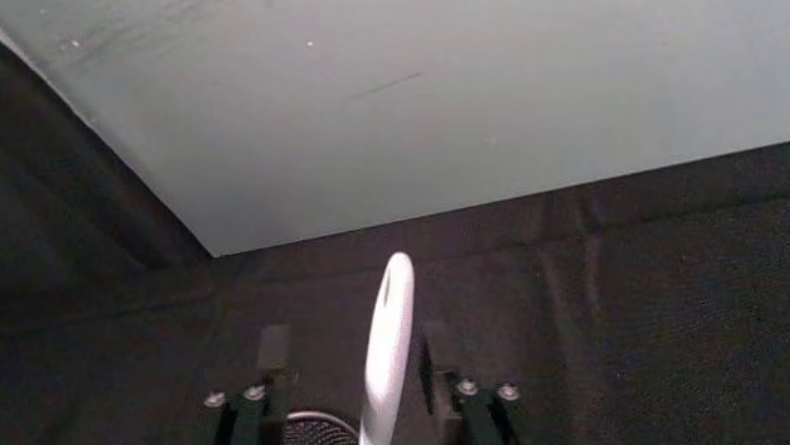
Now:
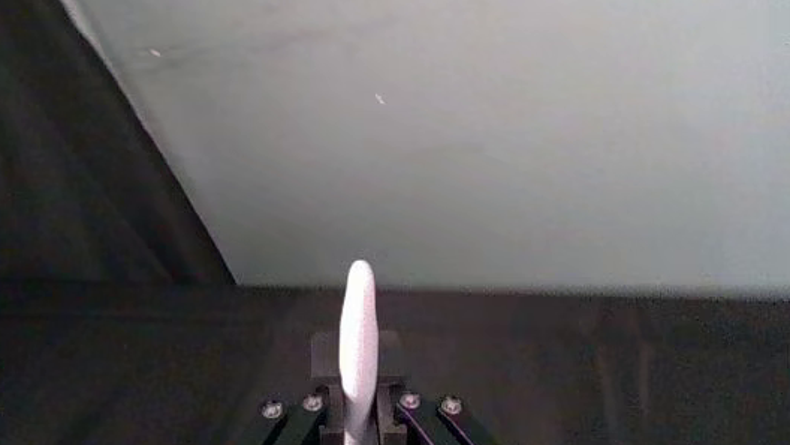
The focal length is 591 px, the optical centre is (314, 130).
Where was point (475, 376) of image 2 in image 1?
[426, 304]
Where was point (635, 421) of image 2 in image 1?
[588, 316]
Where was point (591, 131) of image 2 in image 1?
[528, 32]
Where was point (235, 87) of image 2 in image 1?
[163, 61]
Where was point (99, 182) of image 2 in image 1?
[49, 187]
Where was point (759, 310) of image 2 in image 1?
[700, 175]
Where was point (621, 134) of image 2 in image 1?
[558, 29]
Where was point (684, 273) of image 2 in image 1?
[647, 158]
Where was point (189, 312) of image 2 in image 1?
[144, 299]
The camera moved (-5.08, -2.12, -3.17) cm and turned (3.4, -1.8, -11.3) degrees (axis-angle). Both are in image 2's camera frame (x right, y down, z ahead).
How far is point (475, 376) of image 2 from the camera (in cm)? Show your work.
In image 1: (426, 304)
Lens distortion: small
Without the rotation = (426, 304) rotated by (-3.4, 1.8, 11.3) degrees = (407, 365)
Shift in x = 407 - 475 = -68 px
Pixels from centre = 407 - 314 = 93 px
Depth = (focal length × move right - pixels from centre × move ahead) / shift = (591 × (-5.08) - 93 × (-3.17)) / (-68) = (-3002.28 - (-294.81)) / (-68) = -2707.47 / (-68) = 39.8 cm
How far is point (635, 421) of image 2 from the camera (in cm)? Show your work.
In image 1: (588, 316)
Lens distortion: small
Without the rotation = (588, 316) rotated by (-3.4, 1.8, 11.3) degrees = (570, 413)
Shift in x = 570 - 635 = -65 px
Pixels from centre = 570 - 314 = 256 px
Depth = (focal length × move right - pixels from centre × move ahead) / shift = (591 × (-5.08) - 256 × (-3.17)) / (-65) = (-3002.28 - (-811.52)) / (-65) = -2190.76 / (-65) = 33.7 cm
